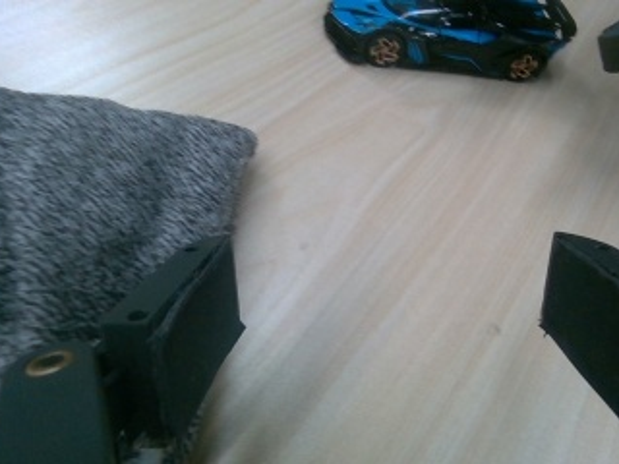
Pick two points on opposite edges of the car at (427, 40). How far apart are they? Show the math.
Real size ≈ 14.4 cm
Endpoints: (331, 40), (569, 40)
Size in the image = 569 - 331 = 238 px
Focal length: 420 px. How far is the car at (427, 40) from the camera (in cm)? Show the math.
Distance = focal length × real size / size in the image = 420 × 14.4 / 238 = 25.4 cm
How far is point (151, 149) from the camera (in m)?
0.153
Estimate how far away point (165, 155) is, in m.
0.156
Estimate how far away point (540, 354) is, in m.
0.169
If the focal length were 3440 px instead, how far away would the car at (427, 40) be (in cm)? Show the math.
Distance = focal length × real size / size in the image = 3440 × 14.4 / 238 = 208.1 cm
